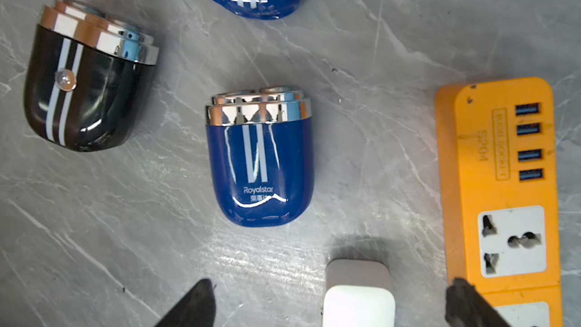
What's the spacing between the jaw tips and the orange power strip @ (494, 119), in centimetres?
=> 11.1 cm.
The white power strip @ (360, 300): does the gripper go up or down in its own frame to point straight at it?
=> Down.
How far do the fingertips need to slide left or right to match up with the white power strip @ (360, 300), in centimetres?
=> Right by 1.5 cm.
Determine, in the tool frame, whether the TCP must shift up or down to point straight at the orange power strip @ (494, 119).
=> Up.
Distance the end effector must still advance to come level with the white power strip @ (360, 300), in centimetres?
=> 4.6 cm.
